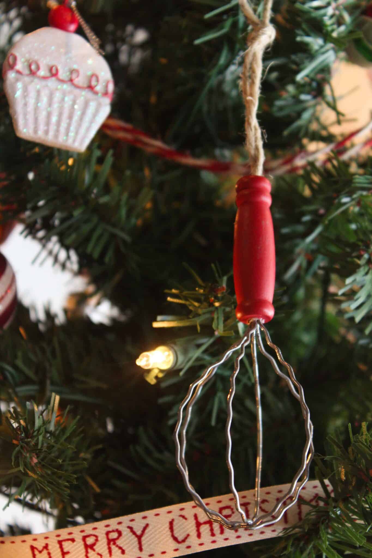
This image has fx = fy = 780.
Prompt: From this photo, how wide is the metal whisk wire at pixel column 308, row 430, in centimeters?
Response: I'd estimate 5.1cm.

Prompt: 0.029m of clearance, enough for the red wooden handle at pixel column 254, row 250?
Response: Yes.

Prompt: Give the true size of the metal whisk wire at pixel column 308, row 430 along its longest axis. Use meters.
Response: close to 0.076m

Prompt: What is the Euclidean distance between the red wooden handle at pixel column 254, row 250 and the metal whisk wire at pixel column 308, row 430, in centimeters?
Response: Approximately 7.1cm.

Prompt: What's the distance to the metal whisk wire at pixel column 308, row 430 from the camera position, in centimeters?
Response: It's roughly 28.3cm from the lens.

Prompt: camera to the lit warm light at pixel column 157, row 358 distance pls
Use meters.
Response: 0.322m or so.

